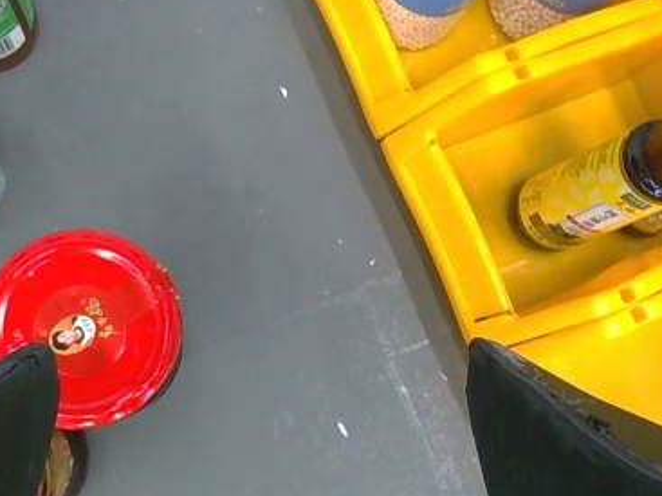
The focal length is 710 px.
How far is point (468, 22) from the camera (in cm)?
40.6
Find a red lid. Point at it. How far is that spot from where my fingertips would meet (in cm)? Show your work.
Where the fingertips would meet: at (259, 359), depth ≈ 14.9 cm
Red lid: at (83, 293), depth ≈ 23.1 cm
Forward = object depth − fingertip depth = 23.1 − 14.9 = 8.2 cm
Right of the fingertips ≈ -5.7 cm
Down from the fingertips ≈ -1.1 cm
Total distance = √(forward² + right² + down²) = √(8.2² + (-5.7)² + (-1.1)²) = 10.0 cm
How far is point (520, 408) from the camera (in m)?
0.117
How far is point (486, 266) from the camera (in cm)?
34.0
